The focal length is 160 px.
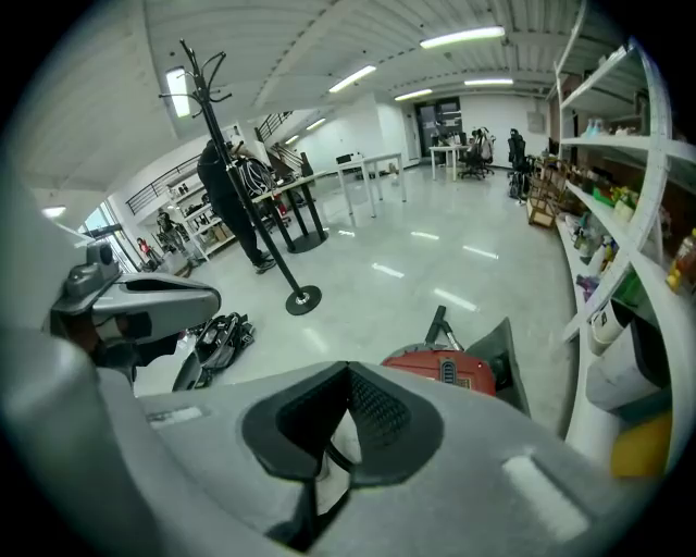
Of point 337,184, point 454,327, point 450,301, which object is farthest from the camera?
point 337,184

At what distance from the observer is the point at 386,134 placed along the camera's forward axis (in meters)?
4.049

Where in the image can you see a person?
[223, 180]

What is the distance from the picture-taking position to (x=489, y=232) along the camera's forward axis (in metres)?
1.314

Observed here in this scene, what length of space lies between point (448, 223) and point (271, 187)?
184.1 cm

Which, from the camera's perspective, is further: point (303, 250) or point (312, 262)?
point (303, 250)

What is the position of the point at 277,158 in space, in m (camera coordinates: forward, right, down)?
(5.340, -2.878, -4.912)

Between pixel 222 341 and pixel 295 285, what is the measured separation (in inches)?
24.19

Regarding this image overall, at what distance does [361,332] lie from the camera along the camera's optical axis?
2.966ft

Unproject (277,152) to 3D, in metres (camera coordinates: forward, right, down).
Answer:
(5.324, -2.916, -5.197)

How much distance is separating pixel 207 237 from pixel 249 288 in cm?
306.8

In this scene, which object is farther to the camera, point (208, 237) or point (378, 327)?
point (208, 237)

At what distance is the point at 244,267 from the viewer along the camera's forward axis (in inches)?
79.10

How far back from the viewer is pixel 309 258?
5.580ft

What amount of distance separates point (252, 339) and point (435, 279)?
1349mm

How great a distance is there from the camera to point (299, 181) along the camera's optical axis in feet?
4.364

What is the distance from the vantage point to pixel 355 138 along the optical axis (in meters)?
4.408

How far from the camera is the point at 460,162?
317.7 centimetres
